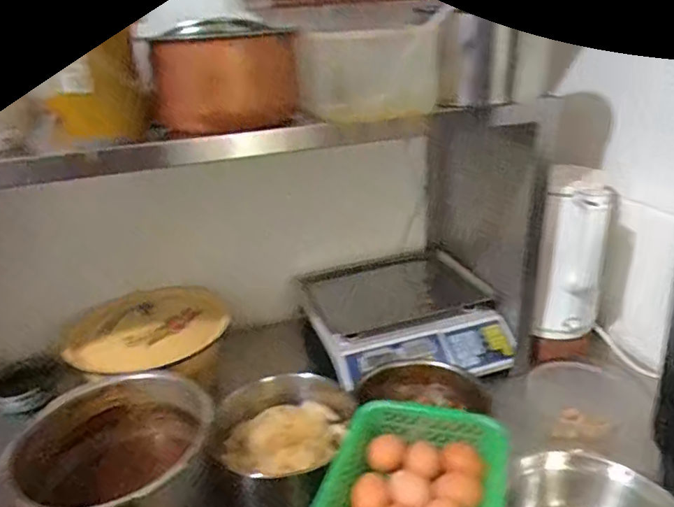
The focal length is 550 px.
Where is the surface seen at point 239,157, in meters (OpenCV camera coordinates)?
(-0.159, -0.155, 0.888)

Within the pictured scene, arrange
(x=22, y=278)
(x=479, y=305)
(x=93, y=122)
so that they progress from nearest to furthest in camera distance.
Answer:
(x=22, y=278) → (x=93, y=122) → (x=479, y=305)

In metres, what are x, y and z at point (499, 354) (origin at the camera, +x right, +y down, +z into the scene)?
(0.275, 0.171, 0.929)

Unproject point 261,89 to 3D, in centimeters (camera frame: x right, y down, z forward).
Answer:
(-9.3, -20.2, 67.4)

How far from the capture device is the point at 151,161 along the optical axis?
706 millimetres

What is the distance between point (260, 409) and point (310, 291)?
1.307 feet

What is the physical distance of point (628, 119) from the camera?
89.9 centimetres

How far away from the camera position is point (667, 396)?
0.701m

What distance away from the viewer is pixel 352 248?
1099mm

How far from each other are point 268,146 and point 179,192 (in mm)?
191

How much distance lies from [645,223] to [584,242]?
0.142m

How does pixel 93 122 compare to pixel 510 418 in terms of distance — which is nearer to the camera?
pixel 93 122

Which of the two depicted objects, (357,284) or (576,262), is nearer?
(576,262)

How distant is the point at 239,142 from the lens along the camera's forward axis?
857 mm

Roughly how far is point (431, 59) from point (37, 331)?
0.619 metres

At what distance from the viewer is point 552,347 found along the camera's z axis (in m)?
0.901

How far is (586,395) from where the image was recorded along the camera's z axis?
0.892 metres

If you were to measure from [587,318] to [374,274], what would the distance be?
414 millimetres

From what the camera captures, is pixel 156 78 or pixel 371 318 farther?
pixel 371 318

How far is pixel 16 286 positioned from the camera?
1.782ft

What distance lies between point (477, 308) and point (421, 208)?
23.2 centimetres

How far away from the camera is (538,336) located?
35.26 inches

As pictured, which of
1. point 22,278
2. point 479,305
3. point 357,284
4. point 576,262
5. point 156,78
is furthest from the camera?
point 357,284
